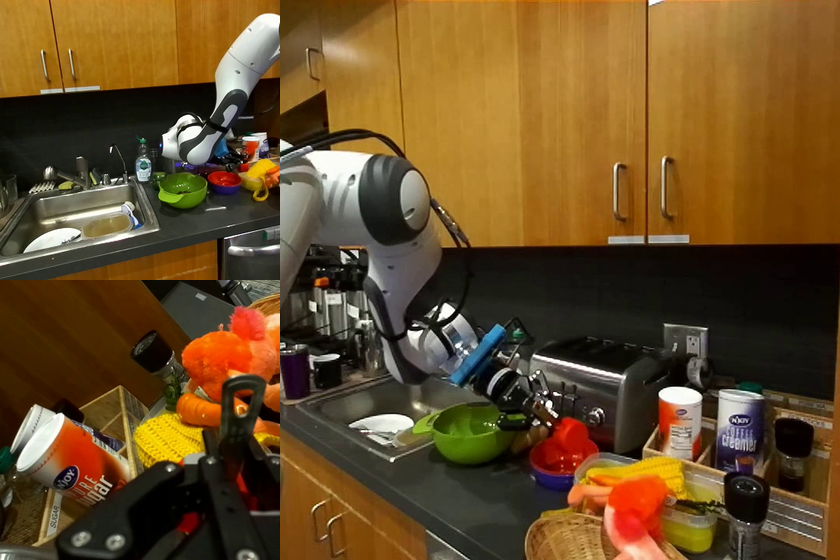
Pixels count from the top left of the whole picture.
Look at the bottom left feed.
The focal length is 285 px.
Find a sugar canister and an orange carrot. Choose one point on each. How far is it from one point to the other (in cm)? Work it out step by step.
Sugar canister: at (83, 461), depth ≈ 31.1 cm
Orange carrot: at (196, 410), depth ≈ 33.2 cm
Gap across the image ≈ 13.6 cm
Depth gap = 33.2 − 31.1 = 2.1 cm
Distance = √(gap across the image² + depth gap²) = √(13.6² + 2.1²) = 13.8 cm
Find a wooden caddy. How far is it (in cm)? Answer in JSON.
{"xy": [133, 412], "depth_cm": 50.1}
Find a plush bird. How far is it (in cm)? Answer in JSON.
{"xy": [226, 355], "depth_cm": 30.6}
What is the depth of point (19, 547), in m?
0.220
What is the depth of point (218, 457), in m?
0.136
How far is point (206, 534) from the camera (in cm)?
8.6
